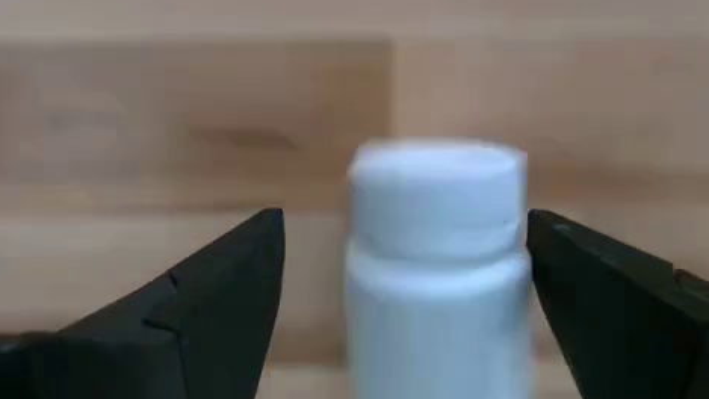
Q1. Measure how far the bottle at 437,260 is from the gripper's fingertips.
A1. 1.1 centimeters

